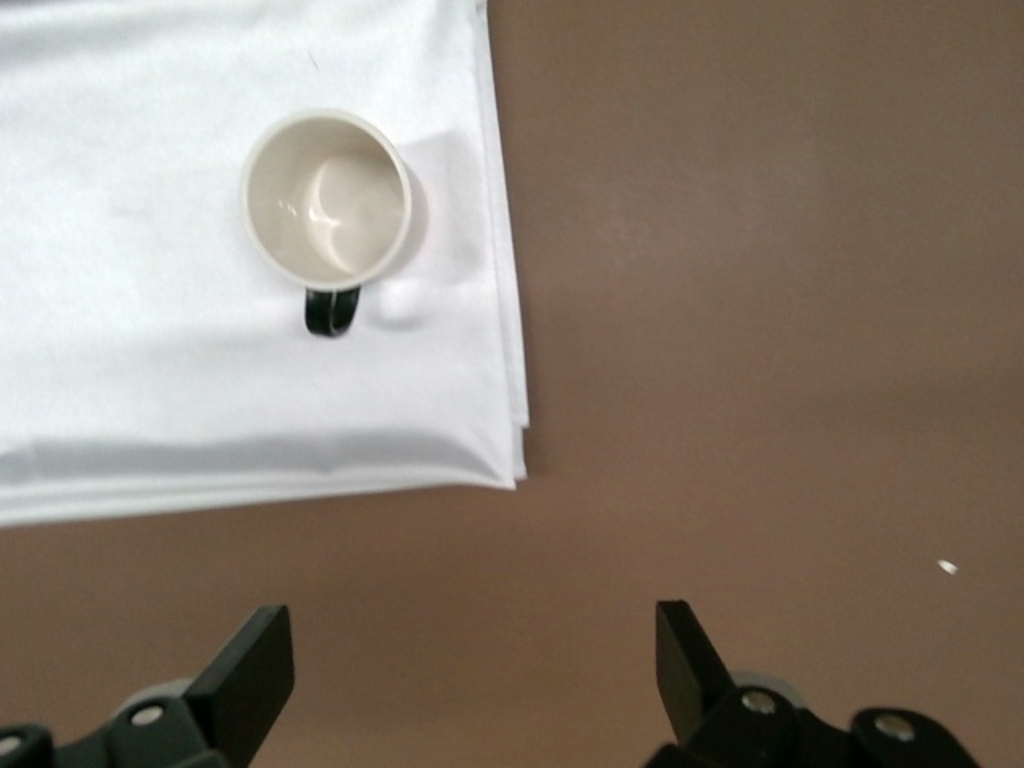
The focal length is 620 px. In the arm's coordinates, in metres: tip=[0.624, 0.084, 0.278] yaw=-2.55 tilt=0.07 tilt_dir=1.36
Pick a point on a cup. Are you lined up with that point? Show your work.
Cup: pixel (325, 183)
Spot straight below the gripper: (515, 408)
Error right in the image: about -0.127 m
Error up in the image: about 0.154 m
Image right, in the arm's axes = (cos(yaw), sin(yaw)) = (cos(-2.55), sin(-2.55)) = (-0.830, -0.558)
Image up, in the arm's axes = (-sin(yaw), cos(yaw)) = (0.558, -0.830)
Move = error right * image right + error up * image up = -0.127 * (-0.830, -0.558) + 0.154 * (0.558, -0.830) = (0.191, -0.057) m
Goal = tip + move = (0.624, 0.084) + (0.191, -0.057) = (0.815, 0.027) m
Length of the move = sqrt(0.191^2 + (-0.057)^2) = 0.199 m
Lined up (within 0.02 m)? 0.199 >= 0.02, so no
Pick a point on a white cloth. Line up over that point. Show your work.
White cloth: pixel (168, 384)
Spot straight below the gripper: (515, 408)
Error right in the image: about -0.248 m
Error up in the image: about 0.018 m
Image right, in the arm's axes = (cos(yaw), sin(yaw)) = (cos(-2.55), sin(-2.55)) = (-0.830, -0.558)
Image up, in the arm's axes = (-sin(yaw), cos(yaw)) = (0.558, -0.830)
Move = error right * image right + error up * image up = -0.248 * (-0.830, -0.558) + 0.018 * (0.558, -0.830) = (0.216, 0.123) m
Goal = tip + move = (0.624, 0.084) + (0.216, 0.123) = (0.840, 0.207) m
Length of the move = sqrt(0.216^2 + 0.123^2) = 0.249 m
Lined up before the move (within 0.02 m)? 0.249 >= 0.02, so no
